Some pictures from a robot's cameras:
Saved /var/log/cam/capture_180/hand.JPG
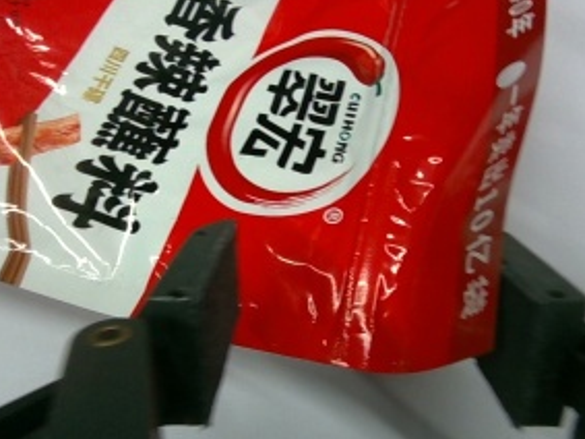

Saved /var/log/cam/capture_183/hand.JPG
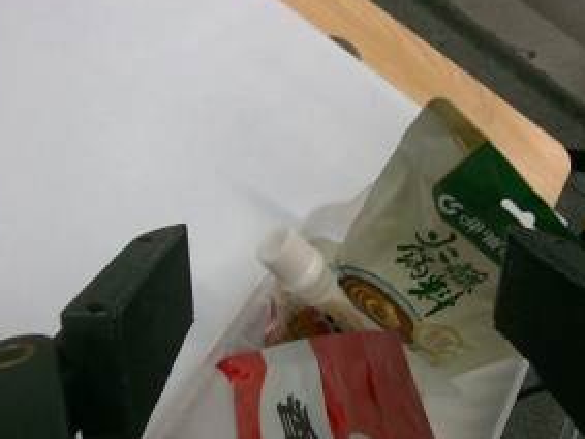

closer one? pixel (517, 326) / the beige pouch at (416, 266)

pixel (517, 326)

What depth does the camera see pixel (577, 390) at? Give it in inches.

2.9 inches

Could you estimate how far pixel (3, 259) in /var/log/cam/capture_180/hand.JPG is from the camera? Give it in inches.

5.1 inches

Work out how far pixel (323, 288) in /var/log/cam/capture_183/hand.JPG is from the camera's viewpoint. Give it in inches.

6.3 inches

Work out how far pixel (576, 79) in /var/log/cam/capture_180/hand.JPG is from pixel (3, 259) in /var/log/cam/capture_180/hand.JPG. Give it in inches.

7.8 inches

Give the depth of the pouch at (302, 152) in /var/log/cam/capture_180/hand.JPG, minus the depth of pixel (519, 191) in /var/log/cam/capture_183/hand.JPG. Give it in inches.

-1.5 inches

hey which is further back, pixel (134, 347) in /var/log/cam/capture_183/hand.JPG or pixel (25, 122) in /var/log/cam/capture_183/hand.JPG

pixel (25, 122) in /var/log/cam/capture_183/hand.JPG

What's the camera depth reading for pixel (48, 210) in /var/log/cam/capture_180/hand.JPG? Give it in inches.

5.4 inches

